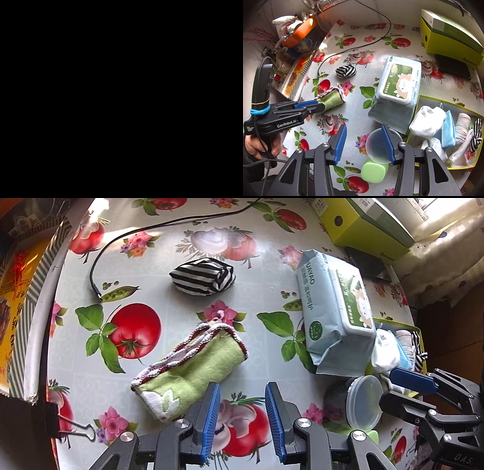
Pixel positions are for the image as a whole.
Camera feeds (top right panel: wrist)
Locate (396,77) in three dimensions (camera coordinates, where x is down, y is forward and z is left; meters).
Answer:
(-0.051, 0.176, -0.067)

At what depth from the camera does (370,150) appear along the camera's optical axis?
0.159 meters

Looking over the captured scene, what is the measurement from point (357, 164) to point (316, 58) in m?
0.462

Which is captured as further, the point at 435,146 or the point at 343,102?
the point at 343,102

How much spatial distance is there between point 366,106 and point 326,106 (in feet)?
0.389

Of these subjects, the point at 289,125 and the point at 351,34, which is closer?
the point at 289,125

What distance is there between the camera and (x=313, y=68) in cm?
37.4

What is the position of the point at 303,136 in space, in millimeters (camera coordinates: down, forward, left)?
(138, 299, 239)

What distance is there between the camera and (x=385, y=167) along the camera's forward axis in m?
0.141

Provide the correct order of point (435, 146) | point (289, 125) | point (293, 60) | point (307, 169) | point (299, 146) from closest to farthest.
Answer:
point (307, 169), point (289, 125), point (435, 146), point (299, 146), point (293, 60)

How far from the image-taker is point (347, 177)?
20.3cm

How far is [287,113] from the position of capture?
116 millimetres

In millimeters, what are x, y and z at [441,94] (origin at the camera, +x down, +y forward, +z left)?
(-23, 189, -216)

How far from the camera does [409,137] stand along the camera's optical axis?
17.0 centimetres

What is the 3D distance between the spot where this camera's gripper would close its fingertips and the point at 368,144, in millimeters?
55

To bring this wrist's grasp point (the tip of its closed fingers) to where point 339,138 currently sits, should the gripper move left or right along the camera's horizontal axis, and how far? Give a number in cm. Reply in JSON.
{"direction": "left", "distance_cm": 2.6}

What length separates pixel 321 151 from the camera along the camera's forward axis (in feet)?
0.218

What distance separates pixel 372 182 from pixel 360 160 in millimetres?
81

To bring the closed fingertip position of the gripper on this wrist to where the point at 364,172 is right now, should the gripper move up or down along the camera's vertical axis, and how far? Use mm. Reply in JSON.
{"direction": "down", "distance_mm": 102}

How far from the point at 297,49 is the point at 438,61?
31.23 inches

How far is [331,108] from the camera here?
28.8 centimetres

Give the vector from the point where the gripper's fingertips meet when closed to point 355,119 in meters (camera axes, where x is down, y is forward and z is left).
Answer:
(0.011, 0.120, 0.023)

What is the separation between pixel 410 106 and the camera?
0.514 ft

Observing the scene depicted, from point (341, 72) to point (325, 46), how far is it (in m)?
0.233

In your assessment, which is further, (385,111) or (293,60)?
(293,60)

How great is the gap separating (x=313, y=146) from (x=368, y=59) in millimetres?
366

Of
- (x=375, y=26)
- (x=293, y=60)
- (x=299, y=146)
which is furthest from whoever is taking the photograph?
(x=293, y=60)
